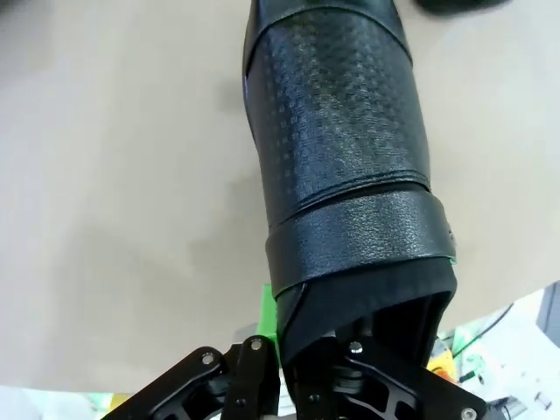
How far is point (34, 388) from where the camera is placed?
259 mm

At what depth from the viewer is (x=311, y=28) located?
0.10m

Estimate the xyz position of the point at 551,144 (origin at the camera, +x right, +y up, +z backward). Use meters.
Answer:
(0.288, 0.076, -0.246)

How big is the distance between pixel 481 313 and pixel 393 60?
313mm

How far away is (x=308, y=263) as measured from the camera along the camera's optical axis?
9.1 cm

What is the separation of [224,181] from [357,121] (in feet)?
0.46

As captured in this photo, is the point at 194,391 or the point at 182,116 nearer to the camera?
the point at 194,391

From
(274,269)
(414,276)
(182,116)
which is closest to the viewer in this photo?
(414,276)

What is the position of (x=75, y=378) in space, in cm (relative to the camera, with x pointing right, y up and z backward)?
(-22.3, -17.6, -25.9)

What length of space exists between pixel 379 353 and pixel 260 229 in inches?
6.11

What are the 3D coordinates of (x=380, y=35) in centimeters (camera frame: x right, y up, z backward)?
(3.7, 6.9, -10.4)

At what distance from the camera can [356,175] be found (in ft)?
0.30

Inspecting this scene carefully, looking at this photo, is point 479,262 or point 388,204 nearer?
point 388,204

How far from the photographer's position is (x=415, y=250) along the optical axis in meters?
0.09

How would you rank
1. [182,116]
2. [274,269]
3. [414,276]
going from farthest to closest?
[182,116]
[274,269]
[414,276]

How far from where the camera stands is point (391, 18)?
111 mm

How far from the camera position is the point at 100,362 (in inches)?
10.07

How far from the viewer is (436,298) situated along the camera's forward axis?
10.0 cm

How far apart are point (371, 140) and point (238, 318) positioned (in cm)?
20.5

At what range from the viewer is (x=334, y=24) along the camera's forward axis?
3.94 inches

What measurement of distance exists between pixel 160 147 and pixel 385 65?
16.2 cm

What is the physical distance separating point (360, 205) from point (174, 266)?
0.611 feet
